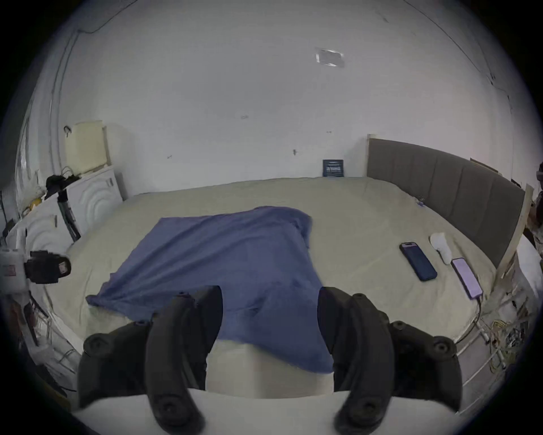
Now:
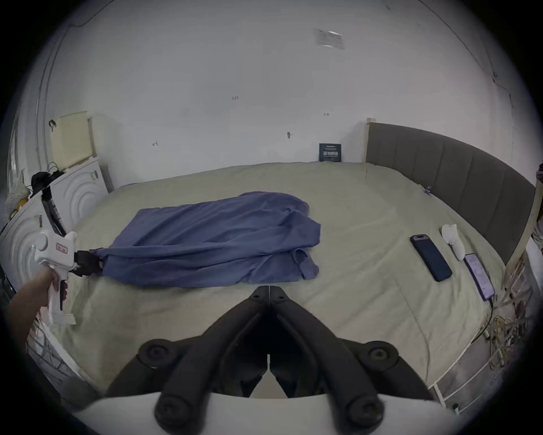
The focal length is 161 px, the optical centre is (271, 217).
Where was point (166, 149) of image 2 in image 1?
[180, 163]
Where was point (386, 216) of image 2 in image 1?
[379, 227]
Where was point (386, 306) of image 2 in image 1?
[373, 300]
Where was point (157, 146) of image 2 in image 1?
[171, 159]
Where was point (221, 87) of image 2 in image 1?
[232, 106]
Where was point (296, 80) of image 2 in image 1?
[301, 100]
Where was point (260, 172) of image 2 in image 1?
[268, 187]
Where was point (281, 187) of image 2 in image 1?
[288, 201]
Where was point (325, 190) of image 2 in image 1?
[327, 204]
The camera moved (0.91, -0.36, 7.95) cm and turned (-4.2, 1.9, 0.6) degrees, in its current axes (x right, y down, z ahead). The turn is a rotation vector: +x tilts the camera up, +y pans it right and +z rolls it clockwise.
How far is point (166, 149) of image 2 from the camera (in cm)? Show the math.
Same point in image 1: (180, 163)
Lens distortion: too large to triangulate
Estimated depth ≈ 89.8 cm
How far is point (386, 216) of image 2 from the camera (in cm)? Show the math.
Same point in image 1: (379, 227)
Lens distortion: too large to triangulate
Estimated depth ≈ 41.0 cm
